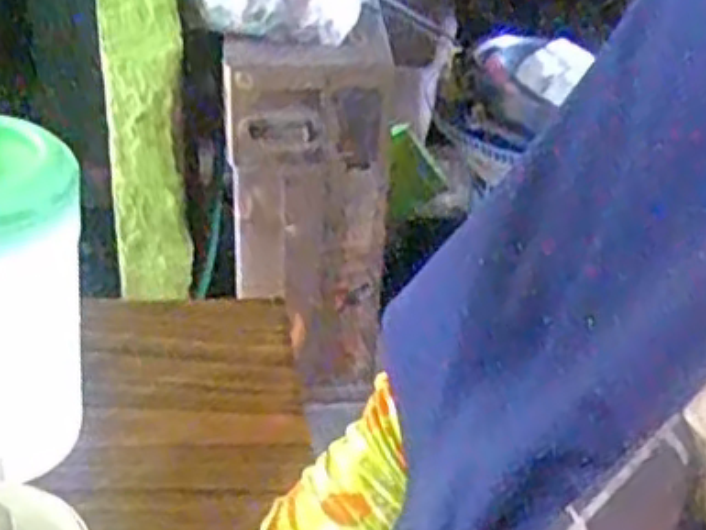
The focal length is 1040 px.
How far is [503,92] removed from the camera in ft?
5.907

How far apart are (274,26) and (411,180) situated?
1.300 feet

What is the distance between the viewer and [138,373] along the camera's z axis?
933mm

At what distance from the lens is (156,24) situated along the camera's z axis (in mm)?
1468

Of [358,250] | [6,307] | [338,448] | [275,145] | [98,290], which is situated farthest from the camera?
[98,290]

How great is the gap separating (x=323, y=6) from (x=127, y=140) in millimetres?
359

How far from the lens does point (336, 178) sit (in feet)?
5.301

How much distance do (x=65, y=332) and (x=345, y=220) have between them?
88.3 cm

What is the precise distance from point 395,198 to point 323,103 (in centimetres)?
25.2

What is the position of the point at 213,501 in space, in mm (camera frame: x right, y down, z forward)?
(-112, 191, 837)

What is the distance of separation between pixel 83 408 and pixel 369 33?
2.794 feet

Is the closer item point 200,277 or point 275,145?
point 275,145

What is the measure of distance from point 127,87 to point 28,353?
0.762m

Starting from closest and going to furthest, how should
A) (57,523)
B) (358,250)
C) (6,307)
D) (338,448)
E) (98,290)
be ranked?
(338,448)
(57,523)
(6,307)
(358,250)
(98,290)

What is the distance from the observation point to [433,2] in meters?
1.641

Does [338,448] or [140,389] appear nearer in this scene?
[338,448]

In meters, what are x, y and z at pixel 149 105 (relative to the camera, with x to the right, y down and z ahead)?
(-0.297, -0.232, 1.518)

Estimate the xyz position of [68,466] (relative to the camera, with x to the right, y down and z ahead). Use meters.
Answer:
(-0.231, 0.164, 0.842)

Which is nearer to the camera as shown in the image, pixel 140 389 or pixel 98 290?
pixel 140 389

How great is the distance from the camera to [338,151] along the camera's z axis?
1.588m

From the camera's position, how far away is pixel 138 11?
56.96 inches

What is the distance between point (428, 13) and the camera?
1.635m

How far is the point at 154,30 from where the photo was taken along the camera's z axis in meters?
1.469
